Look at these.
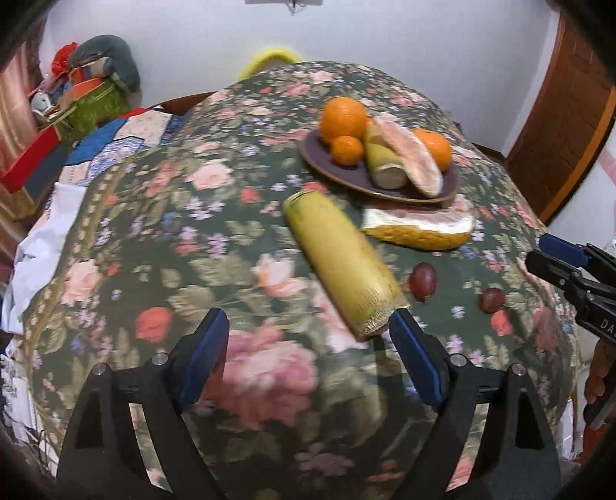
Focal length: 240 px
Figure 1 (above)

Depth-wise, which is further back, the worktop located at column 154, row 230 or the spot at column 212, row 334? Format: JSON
{"result": "worktop located at column 154, row 230"}
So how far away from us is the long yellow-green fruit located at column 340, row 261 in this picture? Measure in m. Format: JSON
{"result_m": 0.143}
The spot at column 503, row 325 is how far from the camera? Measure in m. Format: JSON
{"result_m": 0.136}
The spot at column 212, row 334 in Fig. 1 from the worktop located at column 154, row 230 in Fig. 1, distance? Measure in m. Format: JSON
{"result_m": 0.128}
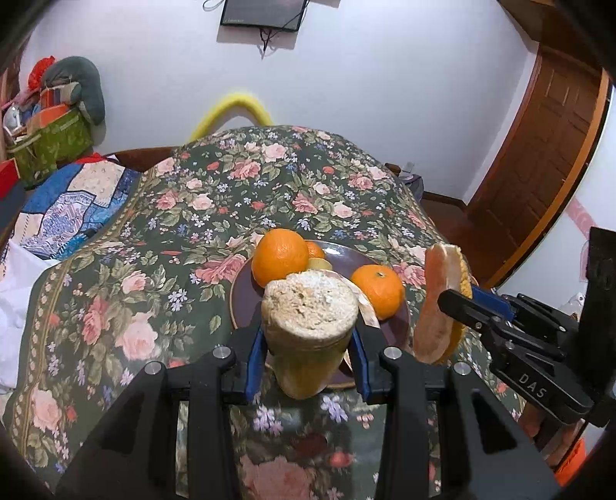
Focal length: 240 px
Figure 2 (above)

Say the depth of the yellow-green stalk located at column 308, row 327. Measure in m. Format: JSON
{"result_m": 0.081}
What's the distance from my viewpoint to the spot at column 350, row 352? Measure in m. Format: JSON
{"result_m": 0.091}
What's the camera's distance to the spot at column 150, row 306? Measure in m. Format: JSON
{"result_m": 0.187}
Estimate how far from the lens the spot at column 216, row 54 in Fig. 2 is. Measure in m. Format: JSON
{"result_m": 0.836}
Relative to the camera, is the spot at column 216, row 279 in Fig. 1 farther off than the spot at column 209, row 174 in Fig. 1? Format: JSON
{"result": false}
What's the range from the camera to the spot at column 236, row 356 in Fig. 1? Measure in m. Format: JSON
{"result_m": 0.111}
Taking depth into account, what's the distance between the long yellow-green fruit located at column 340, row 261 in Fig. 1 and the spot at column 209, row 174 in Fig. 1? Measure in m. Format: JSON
{"result_m": 0.150}
